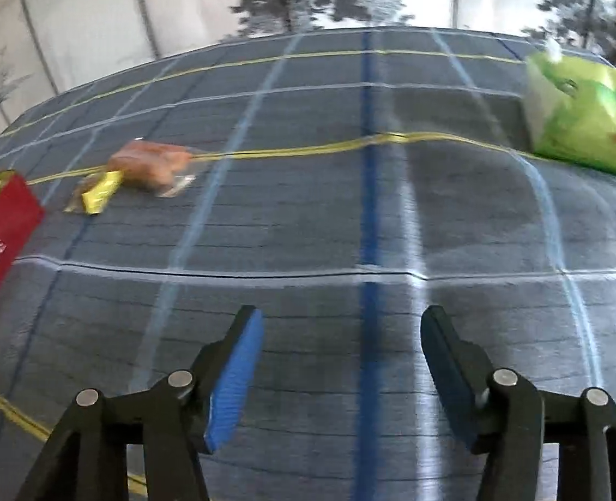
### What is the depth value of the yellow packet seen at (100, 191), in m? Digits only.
0.211

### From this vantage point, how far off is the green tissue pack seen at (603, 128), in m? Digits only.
0.150

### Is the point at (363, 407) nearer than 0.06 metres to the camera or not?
nope

